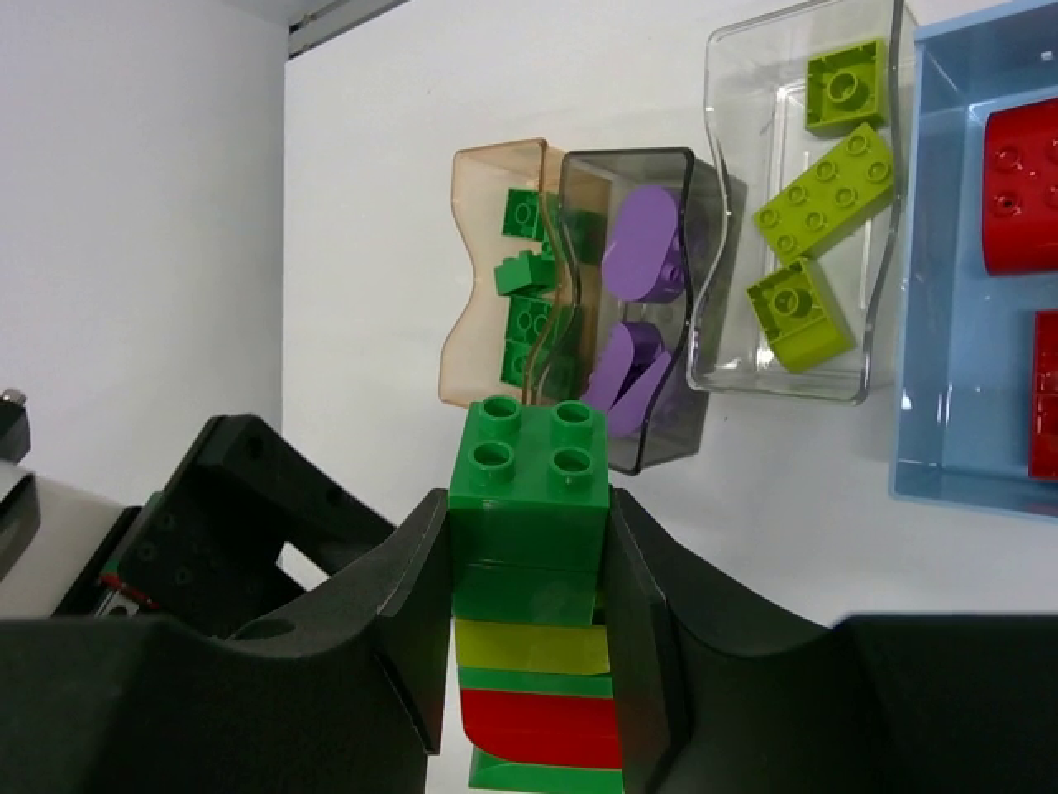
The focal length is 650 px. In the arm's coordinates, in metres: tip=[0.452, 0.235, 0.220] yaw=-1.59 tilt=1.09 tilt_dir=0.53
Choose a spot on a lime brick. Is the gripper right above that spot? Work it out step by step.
Lime brick: pixel (795, 306)
Spot straight below the gripper: (867, 448)
Gap right in the image ≈ -0.027 m
Gap up in the image ≈ 0.069 m
Image right, in the arm's axes = (cos(yaw), sin(yaw)) = (cos(-1.59), sin(-1.59)) = (-0.019, -1.000)
Image up, in the arm's axes = (-sin(yaw), cos(yaw)) = (1.000, -0.019)
Move = gap right * image right + gap up * image up = -0.027 * (-0.019, -1.000) + 0.069 * (1.000, -0.019) = (0.070, 0.026) m
Goal = tip + move = (0.452, 0.235) + (0.070, 0.026) = (0.522, 0.261) m
Distance to move = sqrt(0.070^2 + 0.026^2) = 0.075 m
Lined up (within 0.02 m)? 0.075 >= 0.02, so no
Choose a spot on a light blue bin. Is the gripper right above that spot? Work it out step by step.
Light blue bin: pixel (986, 62)
Spot straight below the gripper: (867, 448)
Gap right in the image ≈ 0.058 m
Gap up in the image ≈ 0.146 m
Image right, in the arm's axes = (cos(yaw), sin(yaw)) = (cos(-1.59), sin(-1.59)) = (-0.019, -1.000)
Image up, in the arm's axes = (-sin(yaw), cos(yaw)) = (1.000, -0.019)
Move = gap right * image right + gap up * image up = 0.058 * (-0.019, -1.000) + 0.146 * (1.000, -0.019) = (0.145, -0.061) m
Goal = tip + move = (0.452, 0.235) + (0.145, -0.061) = (0.597, 0.174) m
Distance to move = sqrt(0.145^2 + (-0.061)^2) = 0.157 m
Lined up (within 0.02 m)? 0.157 >= 0.02, so no
